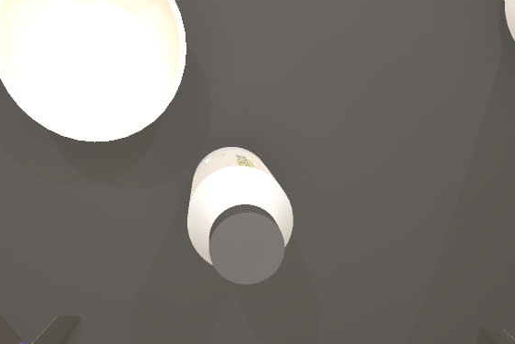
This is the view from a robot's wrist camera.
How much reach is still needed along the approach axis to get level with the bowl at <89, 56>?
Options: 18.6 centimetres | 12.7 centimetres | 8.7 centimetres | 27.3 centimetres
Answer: 18.6 centimetres
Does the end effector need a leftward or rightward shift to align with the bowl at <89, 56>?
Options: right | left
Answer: left
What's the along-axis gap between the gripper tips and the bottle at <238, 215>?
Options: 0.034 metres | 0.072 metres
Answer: 0.072 metres
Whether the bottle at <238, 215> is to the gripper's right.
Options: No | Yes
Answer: No
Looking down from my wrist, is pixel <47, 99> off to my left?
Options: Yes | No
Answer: Yes
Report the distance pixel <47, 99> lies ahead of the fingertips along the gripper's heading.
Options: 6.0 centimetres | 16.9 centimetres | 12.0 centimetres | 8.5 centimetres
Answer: 16.9 centimetres
